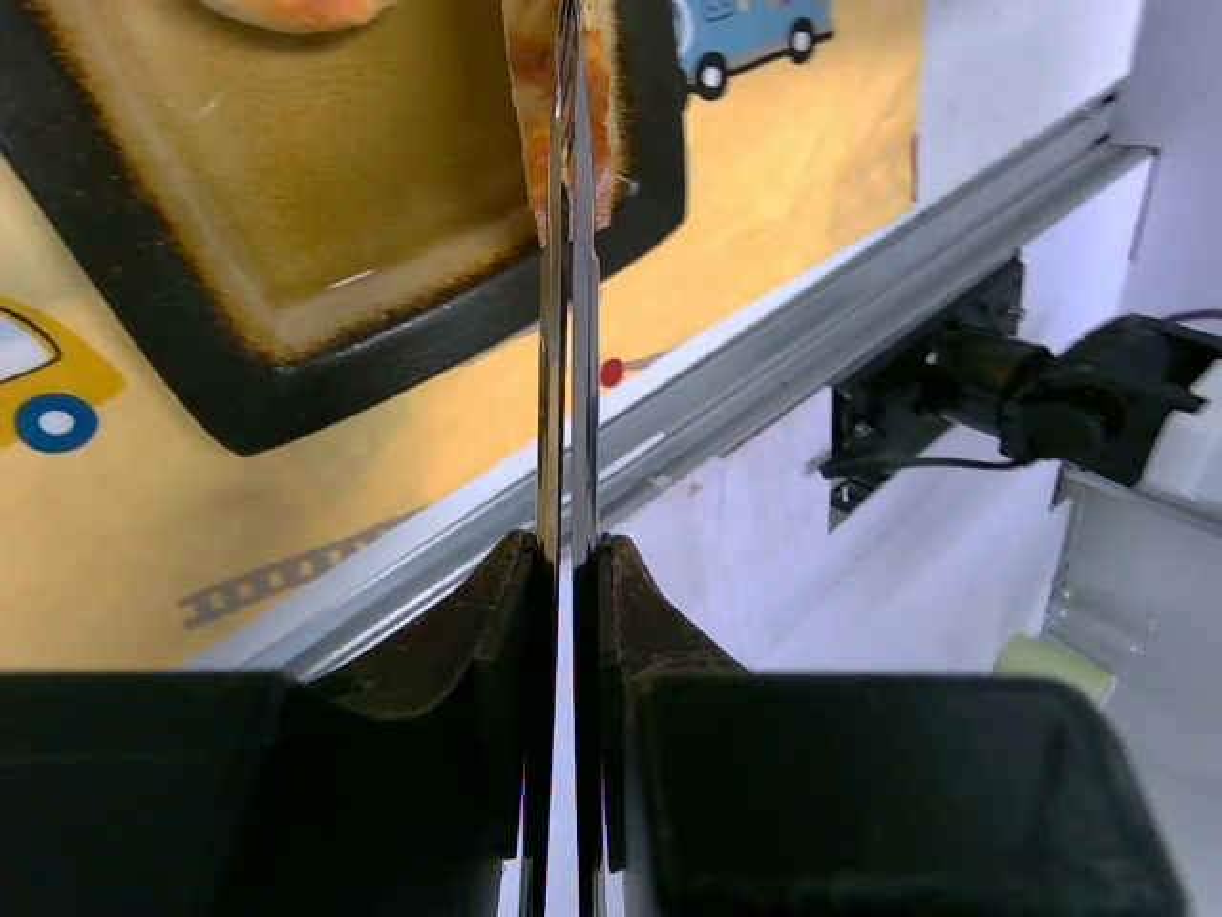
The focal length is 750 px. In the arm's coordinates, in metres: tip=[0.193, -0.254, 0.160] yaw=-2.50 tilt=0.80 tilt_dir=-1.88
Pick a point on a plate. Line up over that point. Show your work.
Plate: at (172, 363)
Spot straight below the gripper: (332, 386)
Error right in the picture ≈ -0.043 m
Error up in the picture ≈ 0.017 m
Picture right, in the arm's axes = (cos(yaw), sin(yaw)) = (cos(-2.50), sin(-2.50)) = (-0.801, -0.598)
Picture up, in the arm's axes = (-sin(yaw), cos(yaw)) = (0.598, -0.801)
Move = error right × picture right + error up × picture up = -0.043 × (-0.801, -0.598) + 0.017 × (0.598, -0.801) = (0.045, 0.012) m
New position = tip + move = (0.193, -0.254) + (0.045, 0.012) = (0.238, -0.242) m
Length of the move = √(0.045² + 0.012²) = 0.047 m
Lined up before the move (within 0.02 m)? 0.047 ≥ 0.02, so no
